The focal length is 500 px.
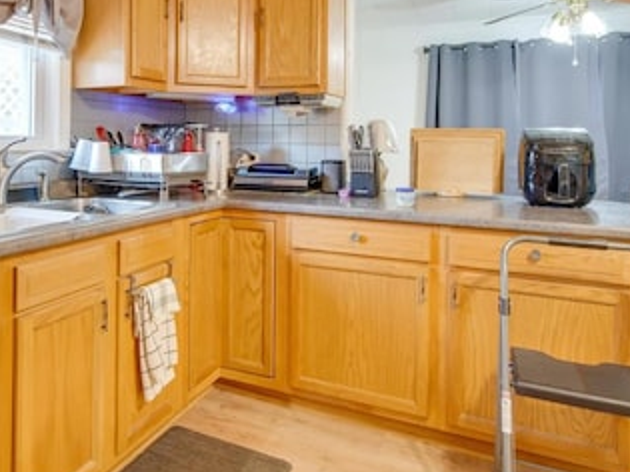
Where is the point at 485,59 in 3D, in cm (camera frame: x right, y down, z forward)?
(158, -172, 476)

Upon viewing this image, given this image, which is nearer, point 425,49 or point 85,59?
point 85,59

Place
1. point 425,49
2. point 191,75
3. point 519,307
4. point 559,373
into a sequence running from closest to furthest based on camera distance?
1. point 559,373
2. point 519,307
3. point 191,75
4. point 425,49

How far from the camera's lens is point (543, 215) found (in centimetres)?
200

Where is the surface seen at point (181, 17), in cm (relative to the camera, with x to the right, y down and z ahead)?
(-65, -105, 219)

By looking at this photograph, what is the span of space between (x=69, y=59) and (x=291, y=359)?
1649 mm

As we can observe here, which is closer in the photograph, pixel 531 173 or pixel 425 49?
pixel 531 173

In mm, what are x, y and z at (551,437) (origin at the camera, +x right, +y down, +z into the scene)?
(778, 648, 1994)

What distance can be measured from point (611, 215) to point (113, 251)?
1.77 metres

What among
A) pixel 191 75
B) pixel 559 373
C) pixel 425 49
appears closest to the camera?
pixel 559 373

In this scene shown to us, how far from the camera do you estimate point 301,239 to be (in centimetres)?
213

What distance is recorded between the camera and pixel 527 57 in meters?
4.64

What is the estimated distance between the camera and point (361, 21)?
456 centimetres

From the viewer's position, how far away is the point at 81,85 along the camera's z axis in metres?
2.08

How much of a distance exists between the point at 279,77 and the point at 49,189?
119cm

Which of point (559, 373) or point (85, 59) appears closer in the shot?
point (559, 373)

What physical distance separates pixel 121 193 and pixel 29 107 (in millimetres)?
545

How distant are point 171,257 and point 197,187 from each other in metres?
0.58

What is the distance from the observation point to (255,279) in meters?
2.23

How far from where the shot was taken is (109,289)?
1570 mm

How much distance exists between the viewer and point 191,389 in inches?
84.7

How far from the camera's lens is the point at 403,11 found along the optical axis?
13.8 ft

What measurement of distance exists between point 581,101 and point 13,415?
15.9 feet
